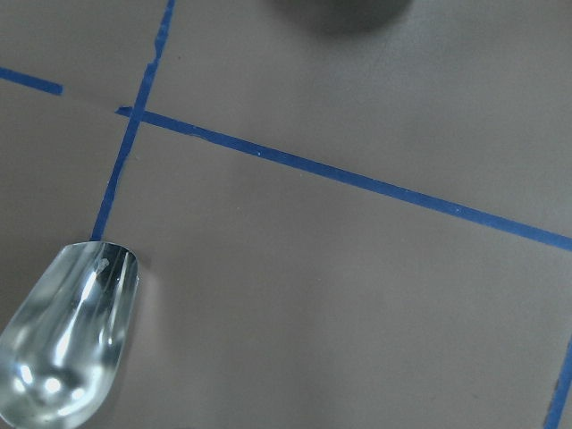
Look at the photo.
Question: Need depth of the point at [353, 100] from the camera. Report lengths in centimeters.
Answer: 34.9

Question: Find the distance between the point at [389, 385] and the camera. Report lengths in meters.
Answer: 0.339

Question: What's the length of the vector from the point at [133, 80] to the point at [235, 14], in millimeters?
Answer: 106

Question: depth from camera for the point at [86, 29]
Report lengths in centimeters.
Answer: 36.9

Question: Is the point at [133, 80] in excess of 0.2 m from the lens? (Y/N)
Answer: Y.

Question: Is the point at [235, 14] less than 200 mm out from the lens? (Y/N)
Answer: N.

